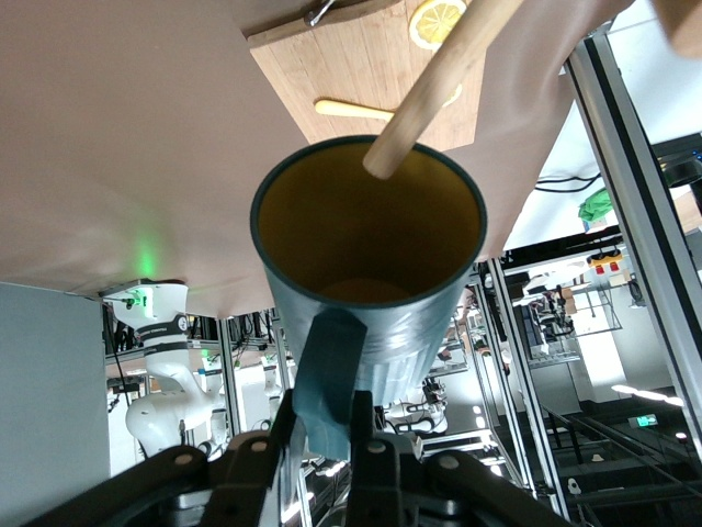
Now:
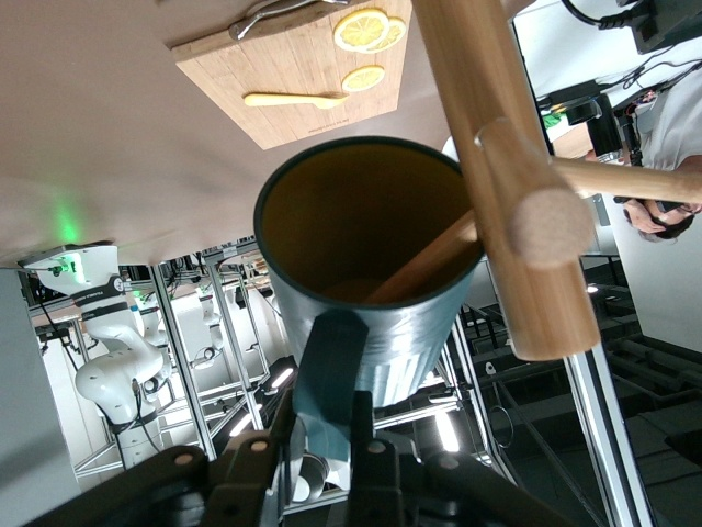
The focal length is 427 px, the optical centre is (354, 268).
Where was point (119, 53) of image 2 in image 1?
[198, 37]
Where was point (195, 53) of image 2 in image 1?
[269, 39]
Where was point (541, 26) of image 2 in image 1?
[637, 51]
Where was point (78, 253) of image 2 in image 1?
[151, 287]
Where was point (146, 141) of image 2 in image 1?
[220, 154]
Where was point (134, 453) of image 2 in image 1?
hidden
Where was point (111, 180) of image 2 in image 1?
[185, 201]
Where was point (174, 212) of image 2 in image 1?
[244, 253]
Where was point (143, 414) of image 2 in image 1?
hidden
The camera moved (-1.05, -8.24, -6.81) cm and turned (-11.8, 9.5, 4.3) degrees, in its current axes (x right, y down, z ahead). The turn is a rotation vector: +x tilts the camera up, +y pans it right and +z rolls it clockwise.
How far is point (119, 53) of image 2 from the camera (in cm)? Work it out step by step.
Match in image 1: (198, 37)
Lens distortion: small
With the camera's turn undone = (198, 37) rotated by (11.8, -9.5, -4.3) degrees = (52, -104)
Parallax in y = -104 − 53 = -157 px
Pixels from centre = -104 − 268 = -372 px
Depth = (focal length × move down − pixels from centre × move ahead) ÷ parallax = (427 × (-8.24) − (-372) × (-6.81)) ÷ (-157) = (-3518.48 − 2533.32) ÷ (-157) = -6051.8 ÷ (-157) = 38.5 cm
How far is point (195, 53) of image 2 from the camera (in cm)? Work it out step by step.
Match in image 1: (269, 39)
Lens distortion: small
With the camera's turn undone = (269, 39) rotated by (11.8, -9.5, -4.3) degrees = (147, -97)
Parallax in y = -97 − 53 = -150 px
Pixels from centre = -97 − 268 = -365 px
Depth = (focal length × move down − pixels from centre × move ahead) ÷ parallax = (427 × (-8.24) − (-365) × (-6.81)) ÷ (-150) = (-3518.48 − 2485.65) ÷ (-150) = -6004.13 ÷ (-150) = 40.0 cm
